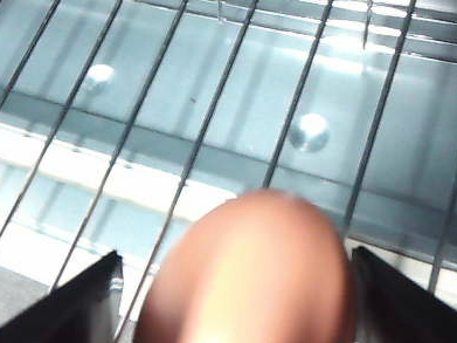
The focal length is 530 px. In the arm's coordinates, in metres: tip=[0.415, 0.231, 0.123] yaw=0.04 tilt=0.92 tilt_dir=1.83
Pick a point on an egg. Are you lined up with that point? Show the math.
Egg: pixel (246, 309)
Spot straight below the gripper: (240, 265)
Offset right in the picture ~ 0.005 m
Offset up in the picture ~ -0.013 m
Picture right, in the arm's axes = (cos(yaw), sin(yaw)) = (cos(0.04), sin(0.04)) = (0.999, 0.040)
Picture up, in the arm's axes = (-sin(yaw), cos(yaw)) = (-0.040, 0.999)
Move = offset right * picture right + offset up * picture up = 0.005 * (0.999, 0.040) + (-0.013) * (-0.040, 0.999) = (0.006, -0.013) m
Goal = tip + move = (0.415, 0.231) + (0.006, -0.013) = (0.421, 0.218) m
Length of the move = sqrt(0.006**2 + (-0.013)**2) = 0.014 m
Lined up (within 0.02 m)? 0.014 < 0.02, so yes
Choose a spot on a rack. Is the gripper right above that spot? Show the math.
Rack: pixel (223, 82)
Spot straight below the gripper: (240, 265)
Offset right in the picture ~ -0.022 m
Offset up in the picture ~ 0.094 m
Picture right, in the arm's axes = (cos(yaw), sin(yaw)) = (cos(0.04), sin(0.04)) = (0.999, 0.040)
Picture up, in the arm's axes = (-sin(yaw), cos(yaw)) = (-0.040, 0.999)
Move = offset right * picture right + offset up * picture up = -0.022 * (0.999, 0.040) + 0.094 * (-0.040, 0.999) = (-0.026, 0.093) m
Goal = tip + move = (0.415, 0.231) + (-0.026, 0.093) = (0.389, 0.324) m
Length of the move = sqrt((-0.026)**2 + 0.093**2) = 0.097 m
Lined up (within 0.02 m)? 0.097 >= 0.02, so no
